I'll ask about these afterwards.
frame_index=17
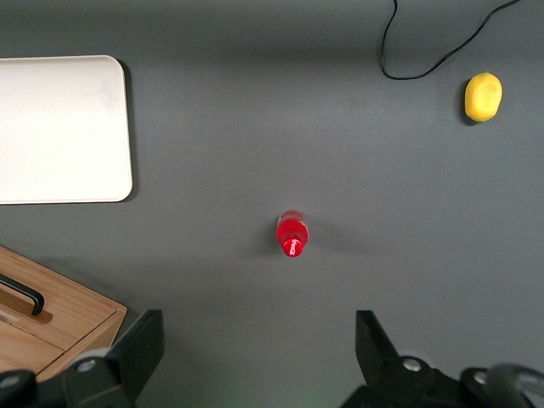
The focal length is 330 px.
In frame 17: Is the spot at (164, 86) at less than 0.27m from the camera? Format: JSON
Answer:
{"answer": false}
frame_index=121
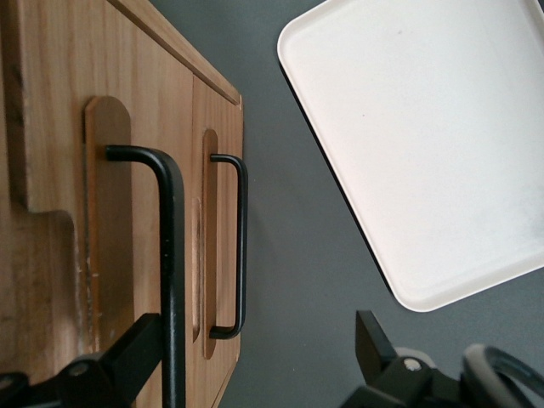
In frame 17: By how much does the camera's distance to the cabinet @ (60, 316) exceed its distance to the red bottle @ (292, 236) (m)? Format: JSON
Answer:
{"answer_m": 0.08}
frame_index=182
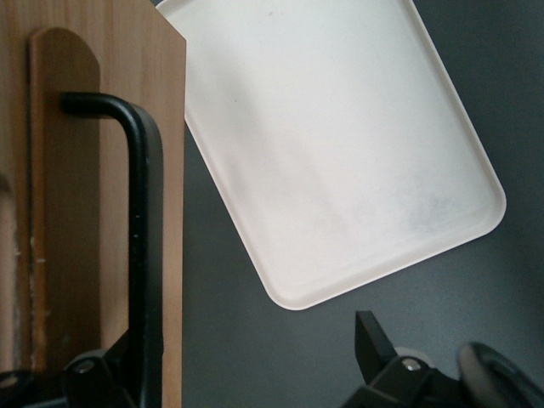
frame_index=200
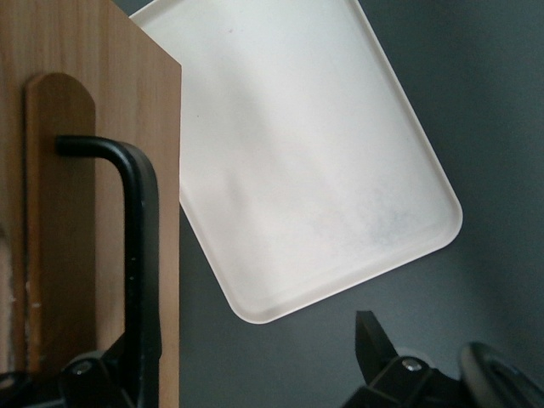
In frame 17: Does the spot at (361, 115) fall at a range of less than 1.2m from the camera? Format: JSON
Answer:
{"answer": true}
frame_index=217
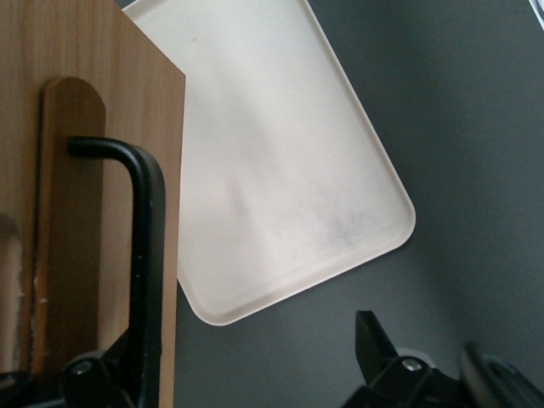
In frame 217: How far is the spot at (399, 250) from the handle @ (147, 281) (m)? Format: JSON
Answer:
{"answer_m": 0.30}
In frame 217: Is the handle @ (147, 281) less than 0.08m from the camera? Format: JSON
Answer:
{"answer": false}
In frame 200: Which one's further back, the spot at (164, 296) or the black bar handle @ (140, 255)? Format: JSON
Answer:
{"answer": "spot at (164, 296)"}
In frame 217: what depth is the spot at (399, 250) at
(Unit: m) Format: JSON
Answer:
{"answer_m": 0.35}
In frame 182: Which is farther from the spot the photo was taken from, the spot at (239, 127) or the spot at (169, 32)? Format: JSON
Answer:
{"answer": "spot at (239, 127)"}
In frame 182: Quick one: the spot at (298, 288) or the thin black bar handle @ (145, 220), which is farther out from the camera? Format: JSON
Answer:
{"answer": "spot at (298, 288)"}
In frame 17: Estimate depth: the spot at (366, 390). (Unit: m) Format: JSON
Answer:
{"answer_m": 0.08}
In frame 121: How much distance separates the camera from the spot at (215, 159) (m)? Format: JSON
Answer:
{"answer_m": 0.28}
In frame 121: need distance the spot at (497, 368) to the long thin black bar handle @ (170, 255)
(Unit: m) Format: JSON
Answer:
{"answer_m": 0.12}
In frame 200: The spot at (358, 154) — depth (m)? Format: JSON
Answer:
{"answer_m": 0.35}
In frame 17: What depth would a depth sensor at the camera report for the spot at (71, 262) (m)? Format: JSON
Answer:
{"answer_m": 0.65}
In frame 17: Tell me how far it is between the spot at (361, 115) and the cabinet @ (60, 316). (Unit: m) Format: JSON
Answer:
{"answer_m": 0.63}
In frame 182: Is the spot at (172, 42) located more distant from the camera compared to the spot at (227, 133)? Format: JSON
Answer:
{"answer": false}
